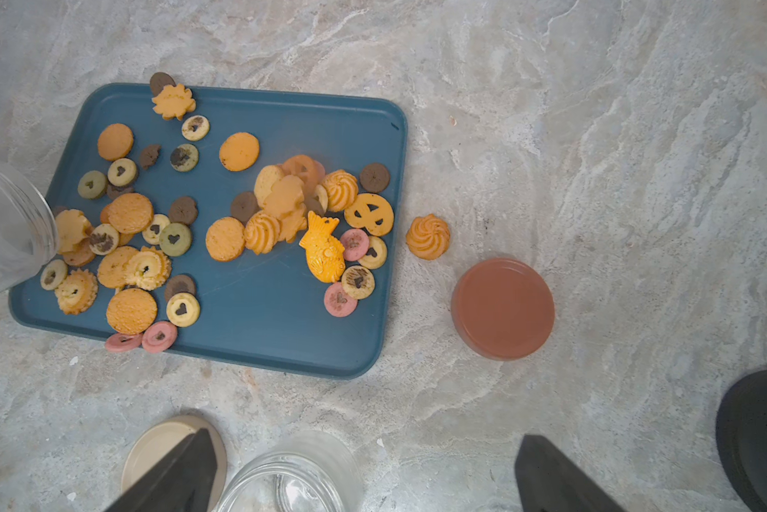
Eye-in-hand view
**If the gripper were lined up over the reddish-brown lid but meant to reach the brown cookie at (x=161, y=82), which way should it shift in the image, right or left?**
left

**Looking at this photo directly, which side of the picture is the reddish-brown lid on, right or left?**
right

**Would shifting the gripper slightly leftward, as seen by the camera, bring it nearer to the brown cookie at (x=161, y=82)?**
yes

